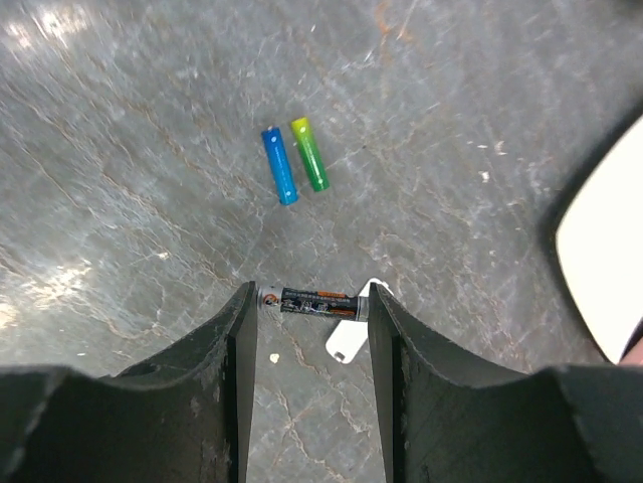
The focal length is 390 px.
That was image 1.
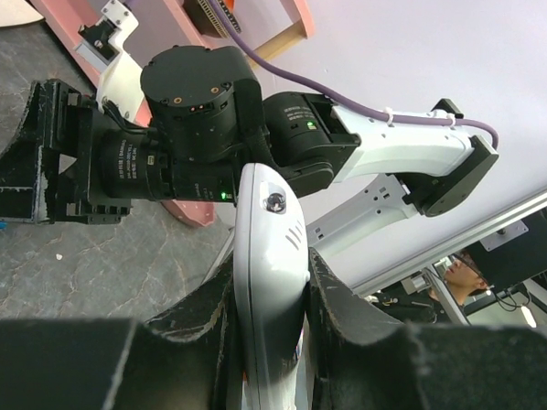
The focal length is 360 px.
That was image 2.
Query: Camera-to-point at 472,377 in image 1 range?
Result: 64 millimeters
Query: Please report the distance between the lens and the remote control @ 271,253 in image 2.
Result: 86 millimeters
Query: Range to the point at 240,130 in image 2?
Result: 252 millimeters
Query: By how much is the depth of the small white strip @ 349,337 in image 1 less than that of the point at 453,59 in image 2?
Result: 477 millimeters
